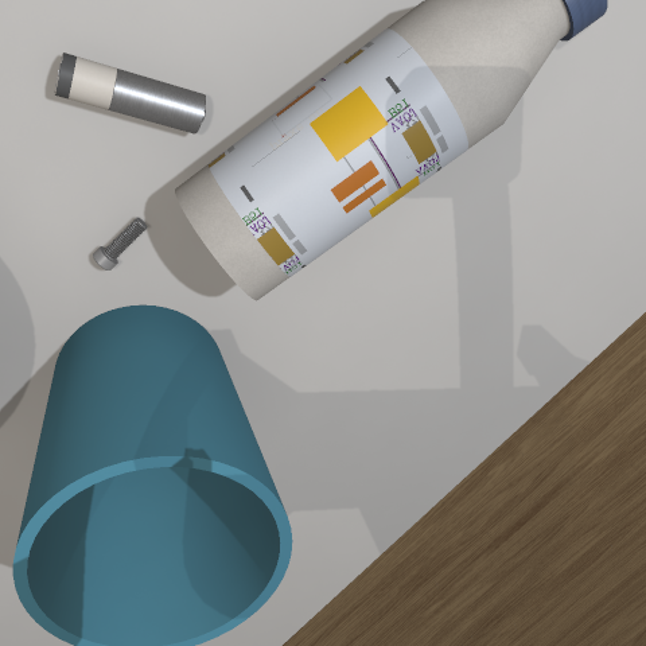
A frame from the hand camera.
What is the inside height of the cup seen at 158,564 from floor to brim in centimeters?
10
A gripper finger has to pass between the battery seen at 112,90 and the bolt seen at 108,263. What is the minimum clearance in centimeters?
4
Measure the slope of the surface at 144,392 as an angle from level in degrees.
86
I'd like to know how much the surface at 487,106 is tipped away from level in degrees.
17
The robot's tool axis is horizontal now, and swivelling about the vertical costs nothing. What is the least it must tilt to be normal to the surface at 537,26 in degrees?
67
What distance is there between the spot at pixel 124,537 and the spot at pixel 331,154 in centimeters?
17
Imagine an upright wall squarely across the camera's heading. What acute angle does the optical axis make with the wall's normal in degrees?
56
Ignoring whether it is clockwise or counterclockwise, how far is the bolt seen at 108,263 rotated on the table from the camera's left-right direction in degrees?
40
